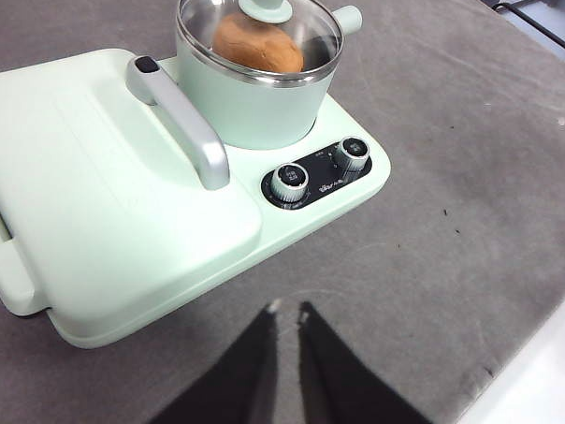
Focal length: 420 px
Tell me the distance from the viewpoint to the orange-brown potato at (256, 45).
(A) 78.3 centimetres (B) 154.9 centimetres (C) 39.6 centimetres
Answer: C
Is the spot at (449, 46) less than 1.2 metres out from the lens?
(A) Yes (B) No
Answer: A
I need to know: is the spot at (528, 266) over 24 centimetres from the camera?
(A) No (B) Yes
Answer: B
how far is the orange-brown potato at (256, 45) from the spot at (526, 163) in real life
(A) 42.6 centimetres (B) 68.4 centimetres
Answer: A
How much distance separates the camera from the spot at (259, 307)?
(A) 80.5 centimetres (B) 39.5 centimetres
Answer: B
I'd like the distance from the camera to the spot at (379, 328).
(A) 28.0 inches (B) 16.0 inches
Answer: B
